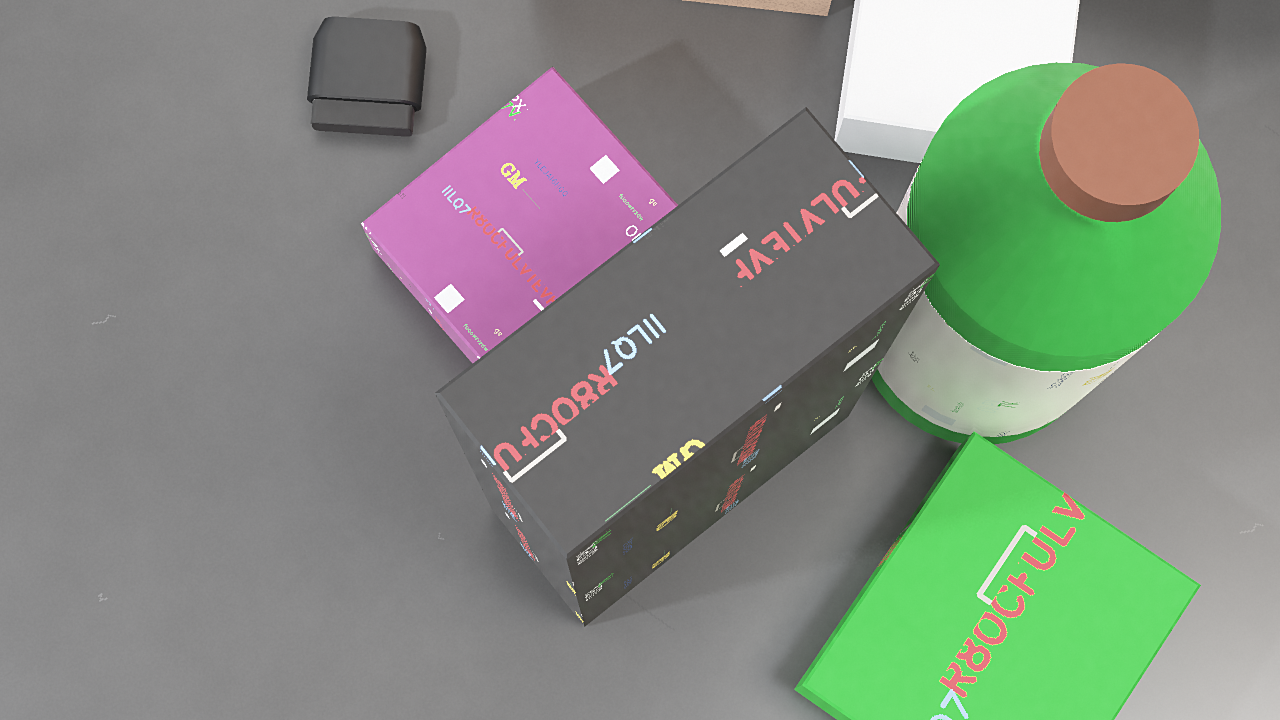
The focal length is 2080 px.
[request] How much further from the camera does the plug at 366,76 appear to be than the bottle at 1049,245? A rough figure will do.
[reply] About 6 inches.
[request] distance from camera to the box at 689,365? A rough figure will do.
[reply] I'd say 16 inches.
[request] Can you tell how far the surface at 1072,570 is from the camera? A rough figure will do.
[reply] The camera is 22 inches from the surface at 1072,570.
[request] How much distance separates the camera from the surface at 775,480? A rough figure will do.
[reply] I'd estimate 23 inches.
